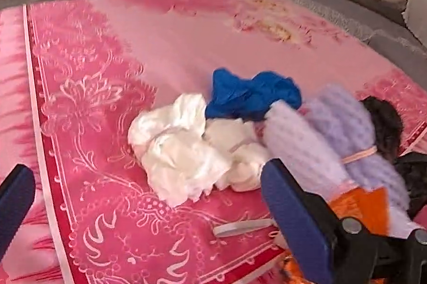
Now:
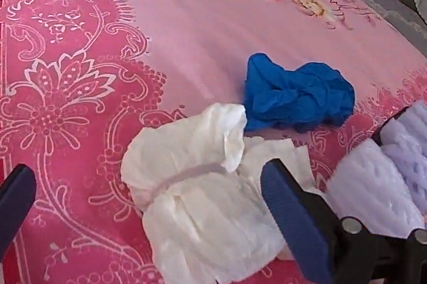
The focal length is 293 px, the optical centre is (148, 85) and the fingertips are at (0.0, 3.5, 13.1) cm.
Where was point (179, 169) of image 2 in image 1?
[161, 129]
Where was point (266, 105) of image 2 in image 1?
[223, 99]
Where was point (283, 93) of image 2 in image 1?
[234, 91]
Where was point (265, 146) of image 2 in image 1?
[220, 122]
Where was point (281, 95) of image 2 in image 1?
[232, 92]
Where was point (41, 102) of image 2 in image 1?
[73, 105]
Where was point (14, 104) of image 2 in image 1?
[55, 106]
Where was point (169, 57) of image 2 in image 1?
[159, 76]
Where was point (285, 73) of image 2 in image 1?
[241, 80]
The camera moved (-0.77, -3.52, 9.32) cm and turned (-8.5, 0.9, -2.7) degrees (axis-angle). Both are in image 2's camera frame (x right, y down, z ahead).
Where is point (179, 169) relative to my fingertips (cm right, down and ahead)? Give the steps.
Same point in image 1: (161, 129)
Lens distortion: small
Without the rotation = (161, 129) rotated by (8.5, -0.9, 2.7) degrees = (155, 86)
Parallax in y = 86 − 169 = -83 px
Pixels from centre = 86 − 85 = 1 px
Depth = (focal length × move down − pixels from centre × move ahead) ÷ parallax = (293 × (-3.52) − 1 × 9.32) ÷ (-83) = (-1031.36 − 9.32) ÷ (-83) = -1040.68 ÷ (-83) = 12.5 cm
Right of the camera = (x − centre x) × depth ÷ focal length = (179 − 148) × 12.5 ÷ 293 = 1.3 cm
Down from the camera = (y − centre y) × depth ÷ focal length = (169 − 85) × 12.5 ÷ 293 = 3.6 cm
From the fingertips = (right, down, depth) − fingertips = (1.3, 3.6, 12.5) − (0.0, 3.5, 13.1) = (1.3, 0.1, -0.6) cm
Between the fingers? yes
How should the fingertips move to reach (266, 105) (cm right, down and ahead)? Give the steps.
Same point in image 1: (223, 99)
Lens distortion: too large to triangulate
Estimated depth ≈ 17.4 cm
Right of the camera ≈ 7.4 cm
Down from the camera ≈ 1.3 cm
From the fingertips = (right, down, depth) − fingertips = (7.4, 1.3, 17.4) − (0.0, 3.5, 13.1) = (7.4, -2.2, 4.3) cm
Between the fingers? no
